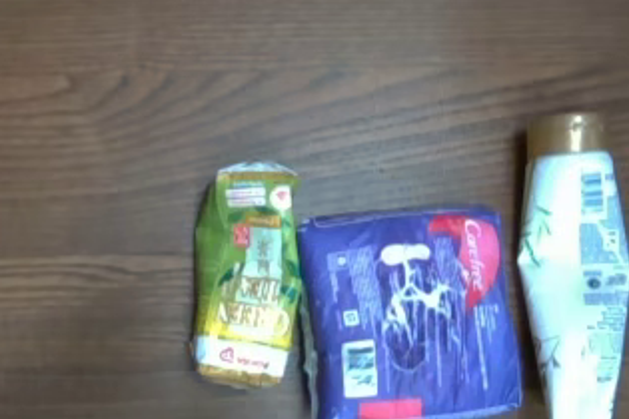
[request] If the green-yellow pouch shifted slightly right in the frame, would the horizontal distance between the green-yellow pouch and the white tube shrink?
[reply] Yes.
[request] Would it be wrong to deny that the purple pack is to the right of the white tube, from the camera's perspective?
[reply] No.
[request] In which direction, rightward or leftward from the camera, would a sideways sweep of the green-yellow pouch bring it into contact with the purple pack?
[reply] Rightward.
